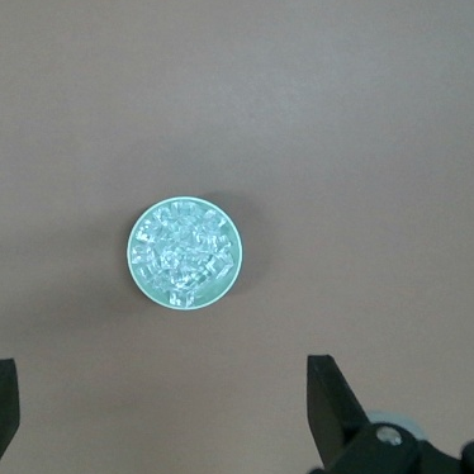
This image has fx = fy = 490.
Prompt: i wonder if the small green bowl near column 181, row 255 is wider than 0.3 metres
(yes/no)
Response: no

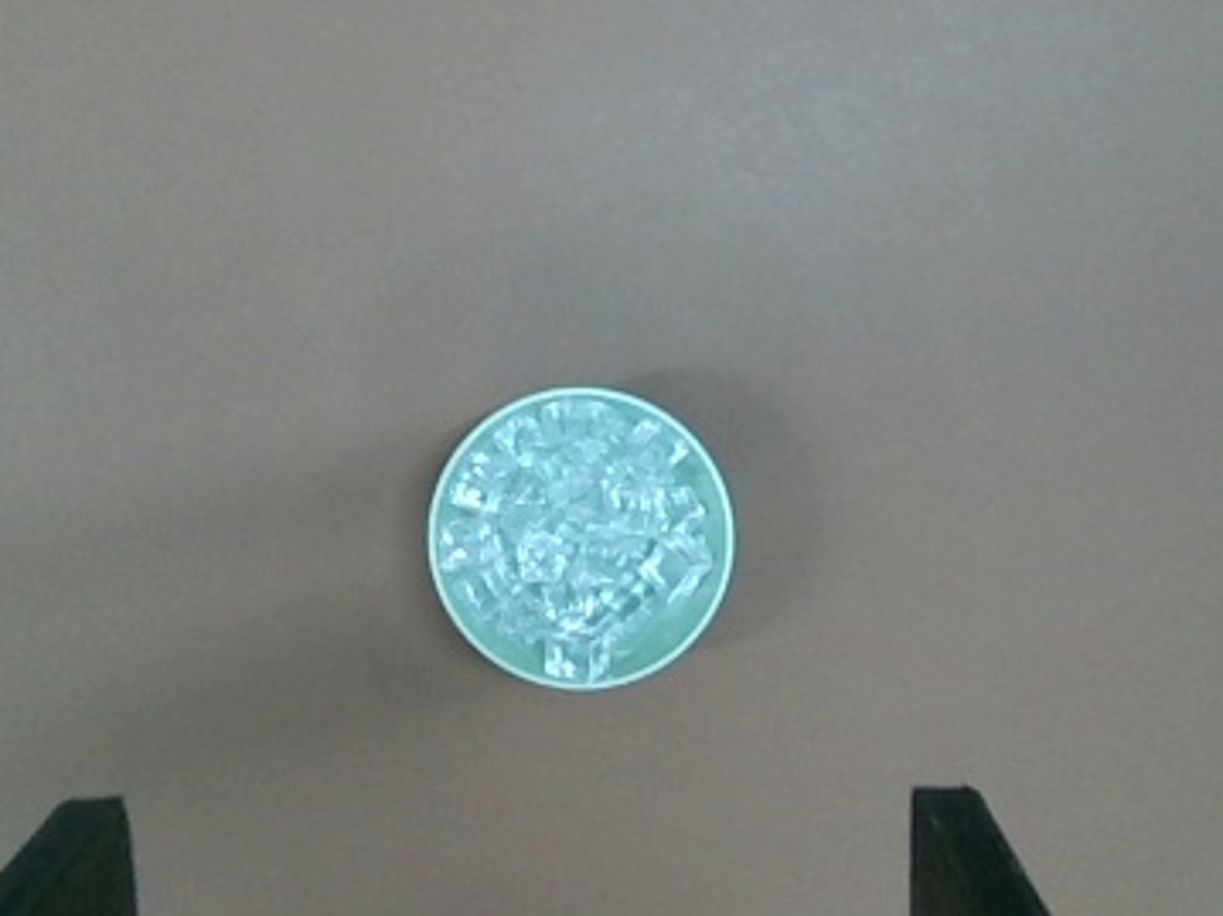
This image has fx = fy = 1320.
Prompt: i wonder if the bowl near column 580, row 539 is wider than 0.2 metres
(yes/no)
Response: no

